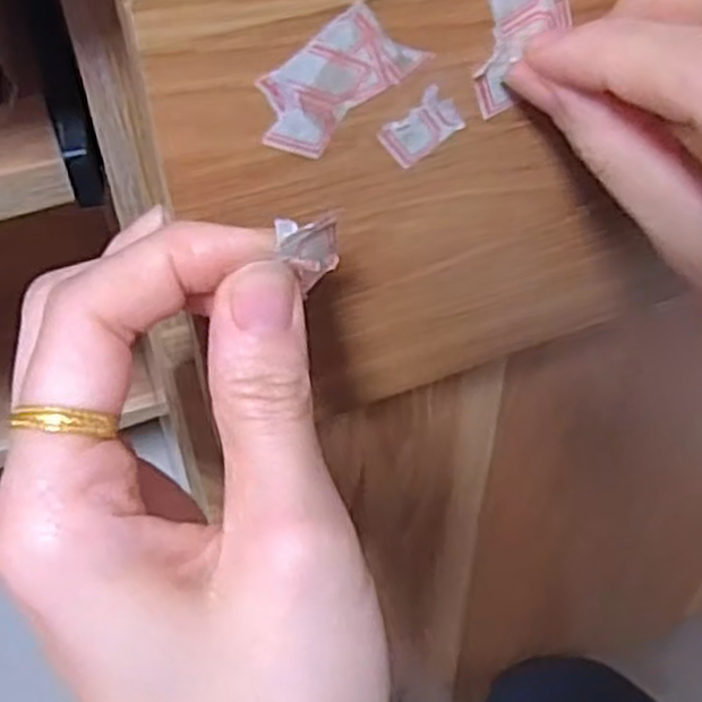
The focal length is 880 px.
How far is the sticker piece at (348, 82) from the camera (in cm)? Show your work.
Endpoints: (263, 143), (385, 32)
Physical size: about 3.5 cm
Apparent size = sqrt((385 - 263)^2 + (143 - 32)^2) = 165 px
Distance = focal length * physical size / apparent size = 880 * 3.5 / 165 = 18.7 cm
